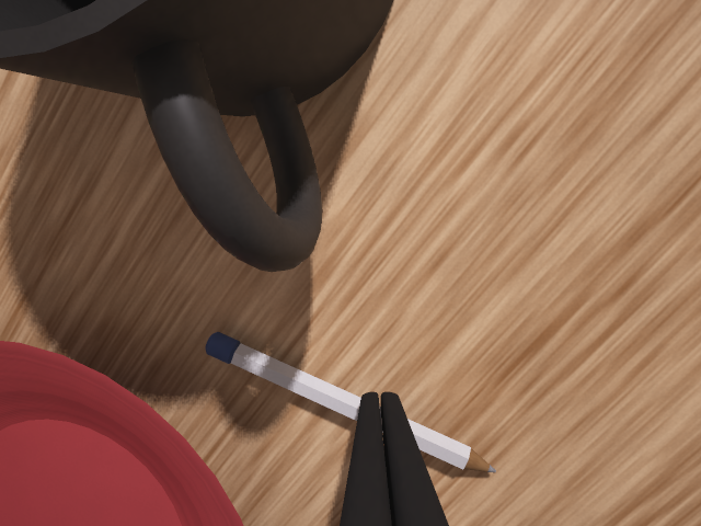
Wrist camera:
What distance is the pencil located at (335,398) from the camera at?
It's about 140 millimetres away.
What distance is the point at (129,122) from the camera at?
It's about 142 millimetres away.
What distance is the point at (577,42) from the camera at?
It's about 117 millimetres away.
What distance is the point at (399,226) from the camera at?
It's about 134 millimetres away.
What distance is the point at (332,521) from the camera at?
It's about 155 millimetres away.
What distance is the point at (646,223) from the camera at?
It's about 122 millimetres away.
